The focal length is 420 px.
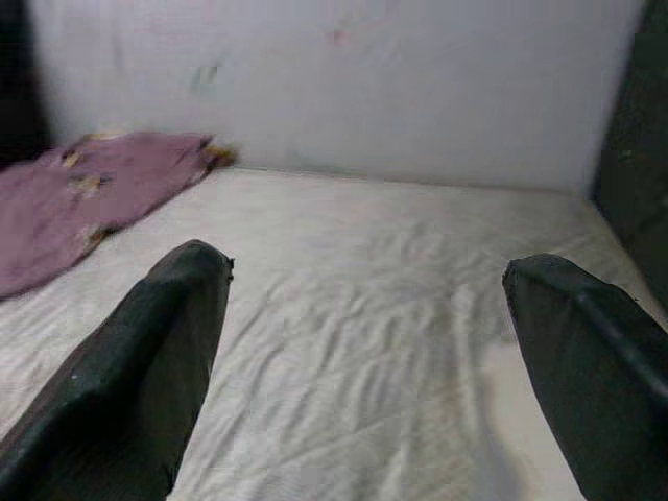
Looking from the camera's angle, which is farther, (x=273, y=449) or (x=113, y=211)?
(x=113, y=211)

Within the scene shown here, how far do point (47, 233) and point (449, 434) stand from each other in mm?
927

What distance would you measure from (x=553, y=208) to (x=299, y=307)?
0.670 meters

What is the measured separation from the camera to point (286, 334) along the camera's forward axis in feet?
2.166

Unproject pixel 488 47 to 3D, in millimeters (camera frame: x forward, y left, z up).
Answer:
(1007, -366, 471)

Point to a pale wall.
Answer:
[334,85]

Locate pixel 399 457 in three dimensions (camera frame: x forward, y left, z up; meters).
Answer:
(0.480, -0.073, -0.237)

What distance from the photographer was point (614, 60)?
937 millimetres

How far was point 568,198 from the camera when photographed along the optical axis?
1.044 meters

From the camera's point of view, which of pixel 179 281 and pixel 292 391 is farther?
pixel 292 391

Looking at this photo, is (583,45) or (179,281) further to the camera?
(583,45)

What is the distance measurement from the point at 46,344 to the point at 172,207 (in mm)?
516

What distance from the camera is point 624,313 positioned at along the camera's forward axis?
2.69 inches

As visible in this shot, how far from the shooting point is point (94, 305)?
74.2 centimetres

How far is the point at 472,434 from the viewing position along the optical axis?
505 millimetres

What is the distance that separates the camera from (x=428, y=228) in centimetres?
95.1

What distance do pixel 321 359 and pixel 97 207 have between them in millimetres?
772

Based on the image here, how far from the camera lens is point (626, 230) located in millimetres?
834
